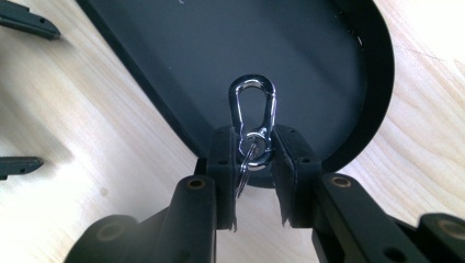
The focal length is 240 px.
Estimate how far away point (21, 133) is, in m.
0.183
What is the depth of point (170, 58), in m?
0.181
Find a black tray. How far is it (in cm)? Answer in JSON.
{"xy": [188, 44], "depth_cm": 18.1}
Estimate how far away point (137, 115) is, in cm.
18.3
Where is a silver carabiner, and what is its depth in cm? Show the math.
Position in the image: (256, 81)
Endpoints: (233, 122), (273, 122)
Size in the image = 273 - 233 = 40 px
Actual size: about 1.9 cm
Distance = focal length * actual size / size in the image = 240 * 1.9 / 40 = 11.4 cm
